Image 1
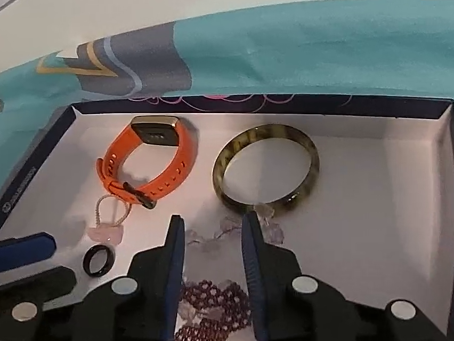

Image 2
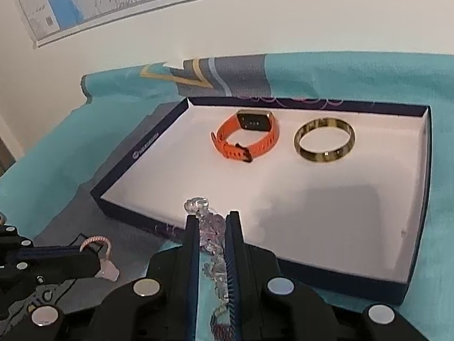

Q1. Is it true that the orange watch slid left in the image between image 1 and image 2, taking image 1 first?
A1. No.

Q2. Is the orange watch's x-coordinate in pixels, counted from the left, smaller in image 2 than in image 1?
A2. No.

